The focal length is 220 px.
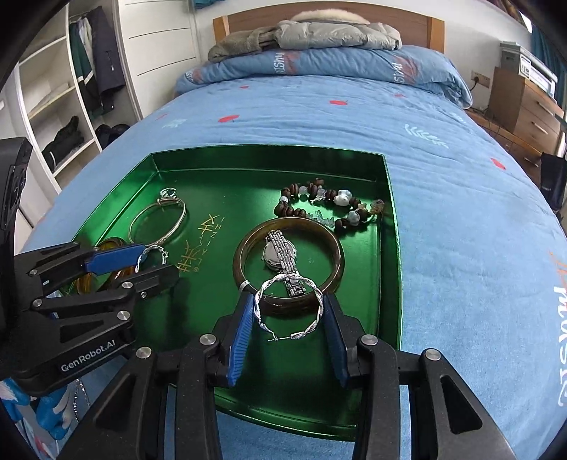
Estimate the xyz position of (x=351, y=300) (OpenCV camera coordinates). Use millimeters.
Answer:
(40, 38, 132)

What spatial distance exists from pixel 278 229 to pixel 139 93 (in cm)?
145.9

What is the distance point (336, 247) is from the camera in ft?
0.469

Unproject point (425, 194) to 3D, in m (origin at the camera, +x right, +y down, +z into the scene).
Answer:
(0.148, -0.051, 0.199)

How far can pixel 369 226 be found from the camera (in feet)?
0.557

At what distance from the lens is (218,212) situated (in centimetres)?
19.4

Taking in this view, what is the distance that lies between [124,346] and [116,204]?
210 mm

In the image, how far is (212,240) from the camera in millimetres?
173

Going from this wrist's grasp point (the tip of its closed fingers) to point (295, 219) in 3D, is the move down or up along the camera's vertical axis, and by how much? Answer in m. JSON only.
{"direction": "up", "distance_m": 0.053}

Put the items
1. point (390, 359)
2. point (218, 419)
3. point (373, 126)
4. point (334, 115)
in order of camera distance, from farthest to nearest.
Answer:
point (334, 115) → point (373, 126) → point (218, 419) → point (390, 359)

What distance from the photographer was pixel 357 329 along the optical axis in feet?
0.269

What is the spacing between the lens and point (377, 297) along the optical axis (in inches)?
5.11

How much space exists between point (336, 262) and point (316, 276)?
0.67 inches

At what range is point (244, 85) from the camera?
0.693 meters

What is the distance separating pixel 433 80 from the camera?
0.616 meters

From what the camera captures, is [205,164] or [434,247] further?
[205,164]

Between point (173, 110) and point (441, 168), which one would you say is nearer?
point (441, 168)

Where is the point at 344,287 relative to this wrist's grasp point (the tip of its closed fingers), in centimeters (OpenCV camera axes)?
(3.6, -0.6, 1.0)

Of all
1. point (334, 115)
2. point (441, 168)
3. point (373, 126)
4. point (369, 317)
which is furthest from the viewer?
point (334, 115)

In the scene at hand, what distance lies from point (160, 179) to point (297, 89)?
51.8cm

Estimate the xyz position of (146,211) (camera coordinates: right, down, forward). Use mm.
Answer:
(-161, -34, 209)

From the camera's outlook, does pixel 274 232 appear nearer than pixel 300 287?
No

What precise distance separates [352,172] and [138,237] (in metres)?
0.227

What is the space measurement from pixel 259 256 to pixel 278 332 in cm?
5.7

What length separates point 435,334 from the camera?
11.0cm

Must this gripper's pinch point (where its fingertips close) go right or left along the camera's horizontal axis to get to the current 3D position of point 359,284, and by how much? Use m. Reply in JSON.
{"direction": "right", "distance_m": 0.046}

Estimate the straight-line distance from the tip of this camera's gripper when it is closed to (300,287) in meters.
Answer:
0.011
